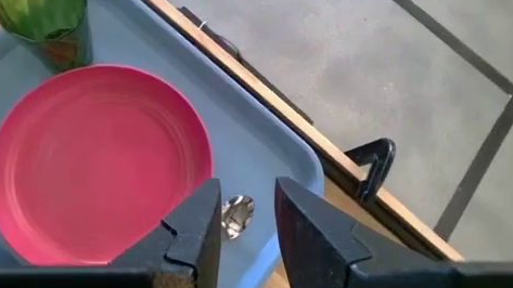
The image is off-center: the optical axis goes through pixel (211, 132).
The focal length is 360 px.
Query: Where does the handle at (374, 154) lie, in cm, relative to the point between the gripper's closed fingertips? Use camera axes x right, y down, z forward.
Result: [20.7, 1.2, 37.7]
